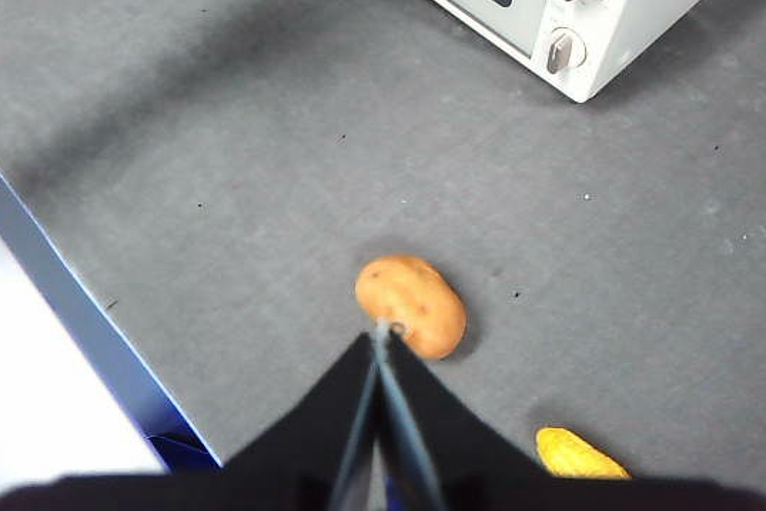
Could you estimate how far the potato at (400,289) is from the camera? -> Depth: 47.2 centimetres.
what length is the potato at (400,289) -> About 8.9 centimetres, I think.
